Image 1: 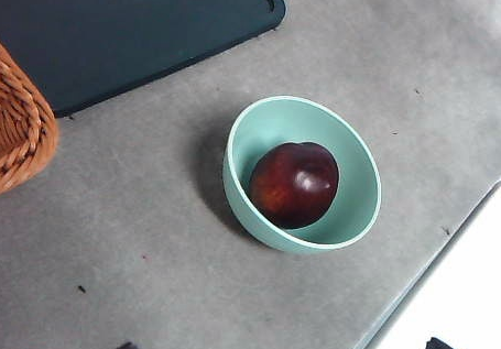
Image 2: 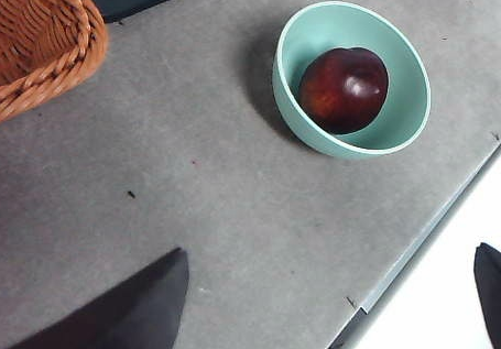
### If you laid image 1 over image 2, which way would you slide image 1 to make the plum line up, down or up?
up

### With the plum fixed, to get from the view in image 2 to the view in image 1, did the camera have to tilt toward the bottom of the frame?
no

